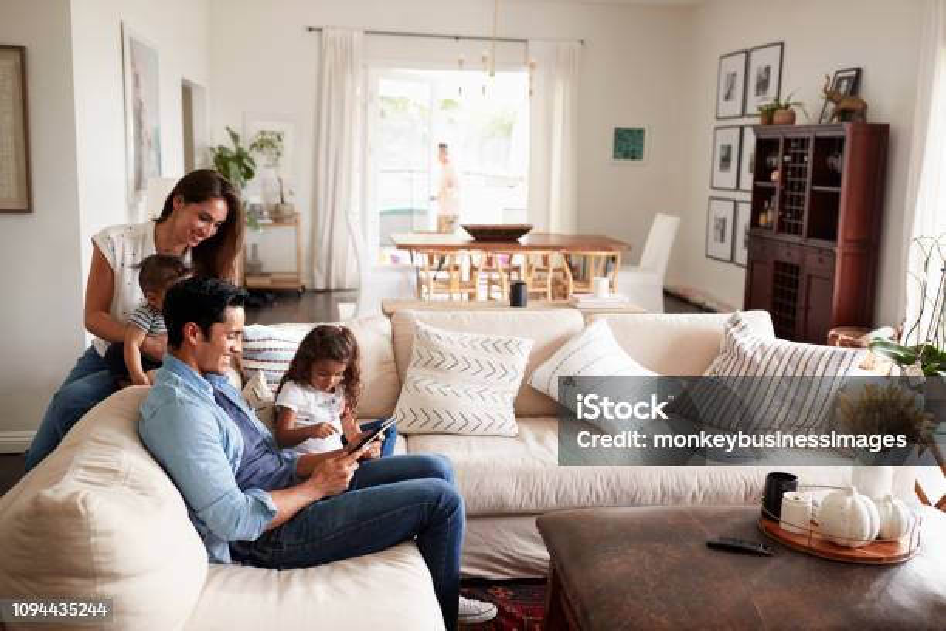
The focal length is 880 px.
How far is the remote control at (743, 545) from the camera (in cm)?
214.8
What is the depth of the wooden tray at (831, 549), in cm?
215.4
